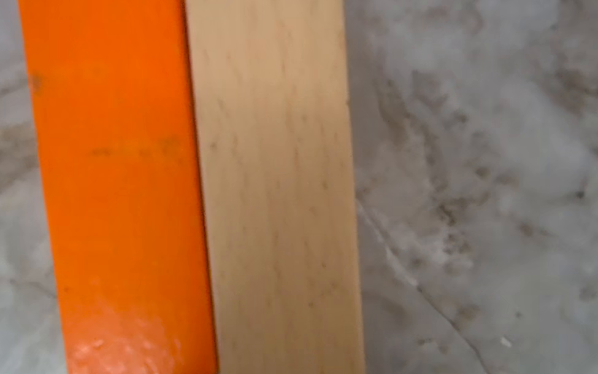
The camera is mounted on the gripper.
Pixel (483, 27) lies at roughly 9.1 cm from the camera.
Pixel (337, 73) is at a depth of 7.8 cm.
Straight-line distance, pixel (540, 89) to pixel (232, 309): 8.2 cm.
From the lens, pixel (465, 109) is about 9.3 cm away.
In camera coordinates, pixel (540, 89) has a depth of 9.2 cm.
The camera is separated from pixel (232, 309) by 8.2 cm.
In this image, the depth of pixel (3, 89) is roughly 9.2 cm.
